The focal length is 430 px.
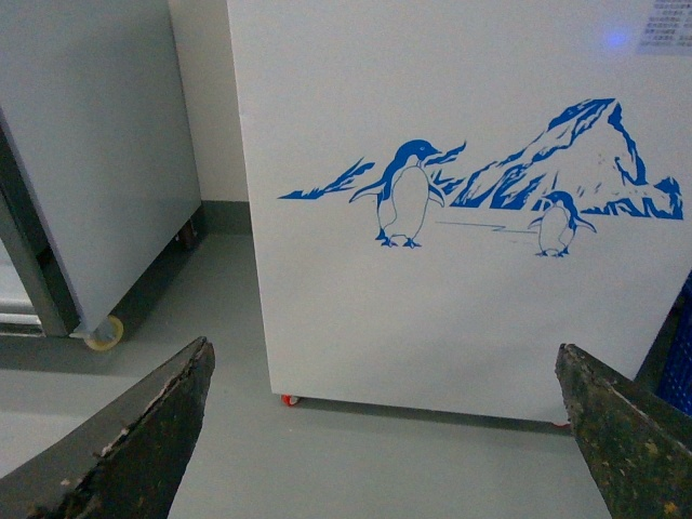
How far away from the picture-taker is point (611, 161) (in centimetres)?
40.8

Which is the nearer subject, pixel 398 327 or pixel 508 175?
pixel 508 175

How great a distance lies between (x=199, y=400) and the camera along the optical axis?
0.092 m

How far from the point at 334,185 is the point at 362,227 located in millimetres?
59

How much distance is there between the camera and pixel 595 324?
51.3 cm

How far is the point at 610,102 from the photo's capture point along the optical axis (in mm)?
384

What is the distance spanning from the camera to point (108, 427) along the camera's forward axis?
69 mm

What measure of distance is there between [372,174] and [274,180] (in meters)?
0.105

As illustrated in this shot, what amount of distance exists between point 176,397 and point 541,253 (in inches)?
18.18

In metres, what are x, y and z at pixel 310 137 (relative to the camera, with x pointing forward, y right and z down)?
(0.441, -0.036, -0.131)

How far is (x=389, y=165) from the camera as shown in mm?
439

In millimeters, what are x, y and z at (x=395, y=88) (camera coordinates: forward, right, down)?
(405, 47, -167)

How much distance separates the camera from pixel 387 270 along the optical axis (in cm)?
50.9

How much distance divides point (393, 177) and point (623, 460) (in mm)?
388

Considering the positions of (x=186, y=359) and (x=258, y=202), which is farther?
(x=258, y=202)

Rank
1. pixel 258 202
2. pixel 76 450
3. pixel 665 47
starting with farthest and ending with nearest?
1. pixel 258 202
2. pixel 665 47
3. pixel 76 450

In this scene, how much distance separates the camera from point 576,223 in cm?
44.3

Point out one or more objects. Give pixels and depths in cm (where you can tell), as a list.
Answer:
- blue mountain (584, 146): 40.5 cm
- small red wheel (289, 399): 69.1 cm
- plain grey cabinet (87, 142)
